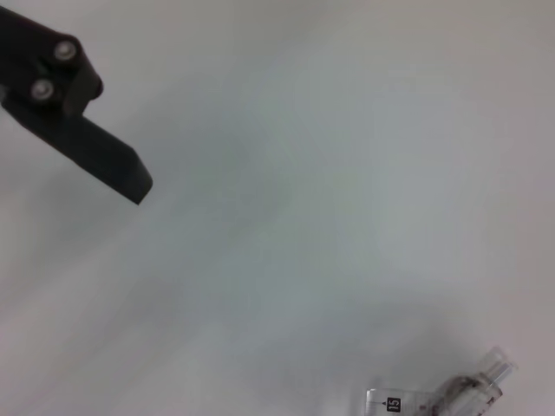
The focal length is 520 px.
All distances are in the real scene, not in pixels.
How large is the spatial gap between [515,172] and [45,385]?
0.21 metres

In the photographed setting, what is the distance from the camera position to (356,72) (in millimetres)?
239

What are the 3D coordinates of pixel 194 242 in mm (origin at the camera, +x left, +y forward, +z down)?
(38, 226, 14)

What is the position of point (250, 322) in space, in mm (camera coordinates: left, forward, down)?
(14, 215, 47)

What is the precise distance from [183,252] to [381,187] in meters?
0.09

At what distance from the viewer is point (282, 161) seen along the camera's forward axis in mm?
232

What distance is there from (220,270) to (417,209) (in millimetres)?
87

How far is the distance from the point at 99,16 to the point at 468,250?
20.4 centimetres

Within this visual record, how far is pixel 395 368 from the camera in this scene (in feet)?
0.67

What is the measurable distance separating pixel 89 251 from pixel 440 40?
182mm

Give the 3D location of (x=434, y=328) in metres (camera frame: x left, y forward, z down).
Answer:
(-0.060, 0.208, 0.047)

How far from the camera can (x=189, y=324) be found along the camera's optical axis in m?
0.22

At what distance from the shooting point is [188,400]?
20.9 cm

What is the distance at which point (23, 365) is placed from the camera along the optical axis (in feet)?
0.72

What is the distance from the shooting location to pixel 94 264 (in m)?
0.23

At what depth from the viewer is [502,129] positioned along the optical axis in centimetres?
22.7

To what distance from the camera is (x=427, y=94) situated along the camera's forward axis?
9.19 inches
